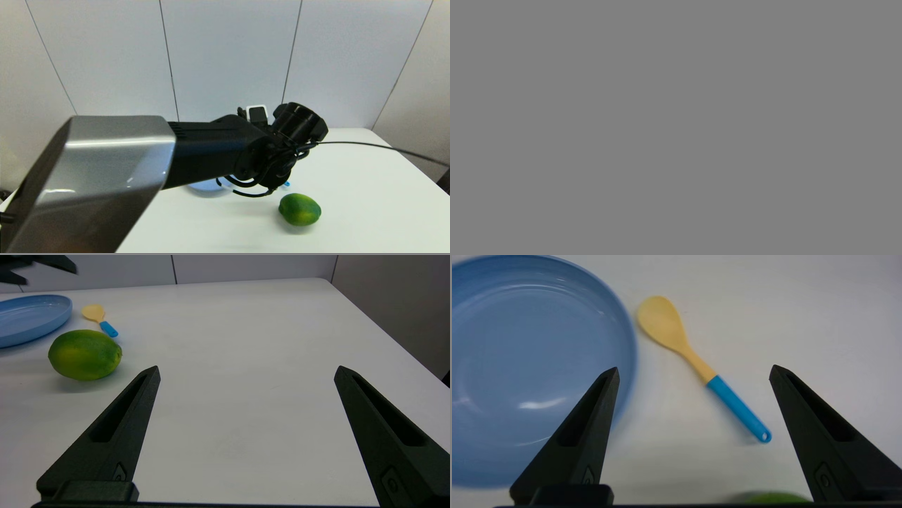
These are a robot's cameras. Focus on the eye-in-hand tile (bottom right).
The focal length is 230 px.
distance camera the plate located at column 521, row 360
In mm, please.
~205 mm
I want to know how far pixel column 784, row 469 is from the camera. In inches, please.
~8.8 in
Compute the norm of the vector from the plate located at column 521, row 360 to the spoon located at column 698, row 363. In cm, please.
~16.5 cm
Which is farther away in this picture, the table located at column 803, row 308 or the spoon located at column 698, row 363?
the table
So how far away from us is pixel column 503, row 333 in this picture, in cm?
~20.8 cm
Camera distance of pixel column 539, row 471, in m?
~0.064 m
